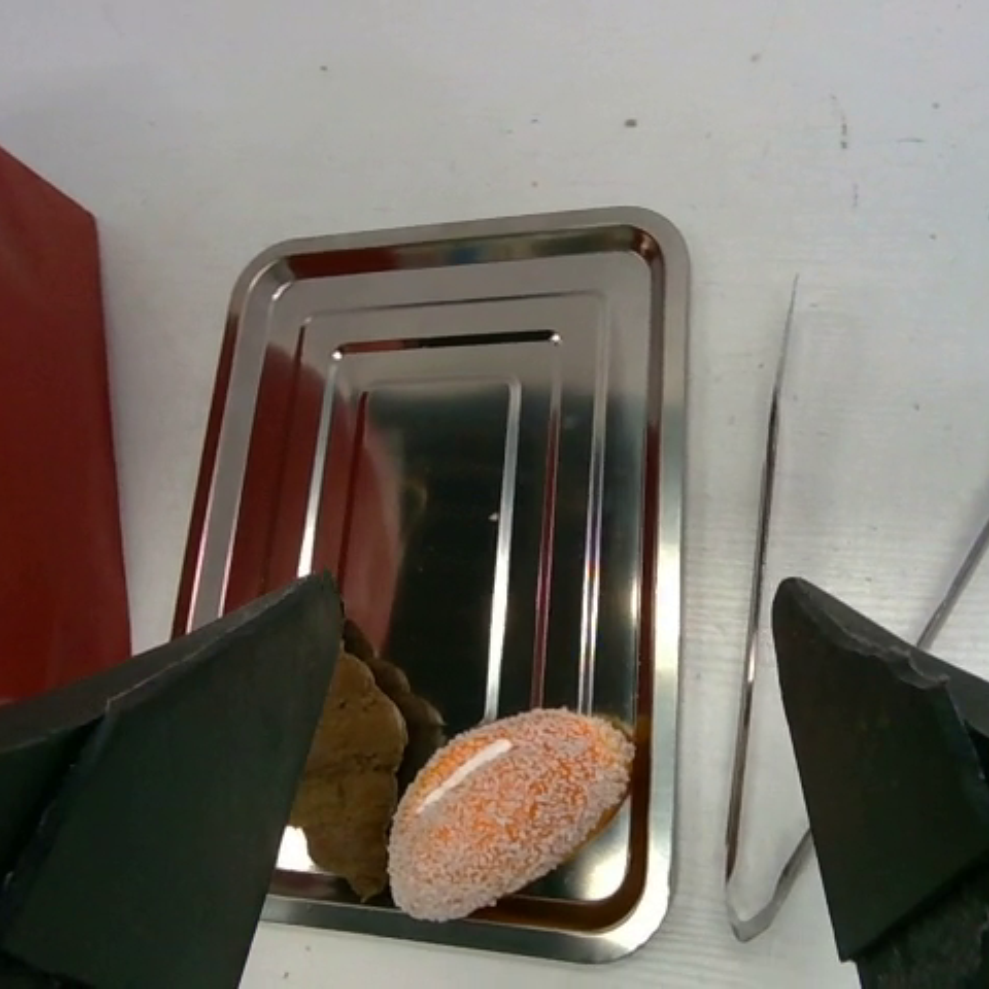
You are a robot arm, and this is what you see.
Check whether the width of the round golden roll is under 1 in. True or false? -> False.
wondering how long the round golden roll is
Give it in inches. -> 4.3
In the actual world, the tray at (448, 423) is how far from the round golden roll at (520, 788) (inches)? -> 7.4
